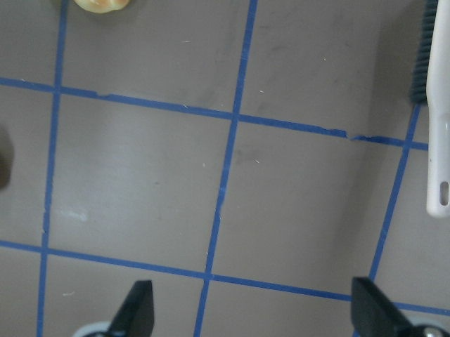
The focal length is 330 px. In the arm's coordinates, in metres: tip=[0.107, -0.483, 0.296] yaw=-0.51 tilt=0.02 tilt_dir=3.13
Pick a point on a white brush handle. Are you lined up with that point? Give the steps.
White brush handle: pixel (438, 80)
Going straight down, the gripper lands at: (240, 186)
Error right in the picture: about 0.228 m
Error up in the picture: about 0.131 m
Picture right, in the arm's axes = (cos(yaw), sin(yaw)) = (cos(-0.51), sin(-0.51)) = (0.873, -0.488)
Picture up, in the arm's axes = (-sin(yaw), cos(yaw)) = (0.488, 0.873)
Move = error right * picture right + error up * picture up = 0.228 * (0.873, -0.488) + 0.131 * (0.488, 0.873) = (0.263, 0.003) m
Target = tip + move = (0.107, -0.483) + (0.263, 0.003) = (0.370, -0.480) m
Distance to move = sqrt(0.263^2 + 0.003^2) = 0.263 m
Lined up (within 0.02 m)? 0.263 >= 0.02, so no
